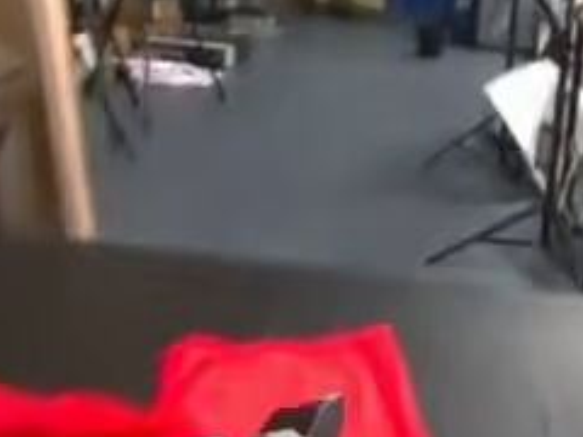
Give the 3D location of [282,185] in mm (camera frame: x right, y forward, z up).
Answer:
(-19, 3309, 132)

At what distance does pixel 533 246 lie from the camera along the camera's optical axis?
103.65 inches

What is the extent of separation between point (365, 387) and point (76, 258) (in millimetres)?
287

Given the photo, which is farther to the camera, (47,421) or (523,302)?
(523,302)

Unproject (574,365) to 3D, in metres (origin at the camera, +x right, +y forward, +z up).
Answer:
(0.183, 0.495, -0.096)

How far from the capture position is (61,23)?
3.856 feet

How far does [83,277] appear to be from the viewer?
63.5 cm

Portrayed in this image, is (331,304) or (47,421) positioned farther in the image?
(331,304)

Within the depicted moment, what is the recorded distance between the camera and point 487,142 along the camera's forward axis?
12.667 feet

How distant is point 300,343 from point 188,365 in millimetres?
76

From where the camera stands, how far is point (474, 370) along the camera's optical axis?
0.49 m

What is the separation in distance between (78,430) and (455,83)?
491.9 cm

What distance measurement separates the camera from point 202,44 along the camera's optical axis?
5312mm

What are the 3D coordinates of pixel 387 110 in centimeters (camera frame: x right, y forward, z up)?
(53.9, 441.4, 59.5)

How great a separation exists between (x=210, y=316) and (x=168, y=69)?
4591 mm

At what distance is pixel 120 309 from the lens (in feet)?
1.93

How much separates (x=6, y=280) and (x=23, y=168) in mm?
776

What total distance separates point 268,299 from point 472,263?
202.3 centimetres

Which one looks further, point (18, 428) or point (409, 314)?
point (409, 314)

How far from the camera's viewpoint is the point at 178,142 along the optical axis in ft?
12.59

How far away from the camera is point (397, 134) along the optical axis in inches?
157.41
